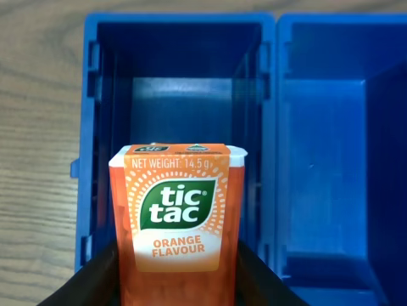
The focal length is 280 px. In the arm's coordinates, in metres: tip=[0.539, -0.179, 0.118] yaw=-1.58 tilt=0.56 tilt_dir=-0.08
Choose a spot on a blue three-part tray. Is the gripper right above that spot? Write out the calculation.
Blue three-part tray: pixel (178, 35)
Going straight down, the gripper lands at: (172, 255)
Offset right in the picture: about 0.000 m
Offset up in the picture: about 0.106 m
Picture right, in the arm's axes = (cos(yaw), sin(yaw)) = (cos(-1.58), sin(-1.58)) = (-0.009, -1.000)
Picture up, in the arm's axes = (-sin(yaw), cos(yaw)) = (1.000, -0.009)
Move = offset right * picture right + offset up * picture up = 0.000 * (-0.009, -1.000) + 0.106 * (1.000, -0.009) = (0.106, -0.001) m
Goal = tip + move = (0.539, -0.179) + (0.106, -0.001) = (0.645, -0.180) m
Distance to move = sqrt(0.106^2 + (-0.001)^2) = 0.106 m
Lined up (within 0.02 m)? 0.106 >= 0.02, so no
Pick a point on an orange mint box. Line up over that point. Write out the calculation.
Orange mint box: pixel (180, 216)
Going straight down, the gripper lands at: (172, 255)
Offset right in the picture: about 0.002 m
Offset up in the picture: about 0.017 m
Picture right, in the arm's axes = (cos(yaw), sin(yaw)) = (cos(-1.58), sin(-1.58)) = (-0.009, -1.000)
Picture up, in the arm's axes = (-sin(yaw), cos(yaw)) = (1.000, -0.009)
Move = offset right * picture right + offset up * picture up = 0.002 * (-0.009, -1.000) + 0.017 * (1.000, -0.009) = (0.017, -0.002) m
Goal = tip + move = (0.539, -0.179) + (0.017, -0.002) = (0.556, -0.181) m
Distance to move = sqrt(0.017^2 + (-0.002)^2) = 0.017 m
Already lined up (within 0.02 m)? 0.017 < 0.02, so yes
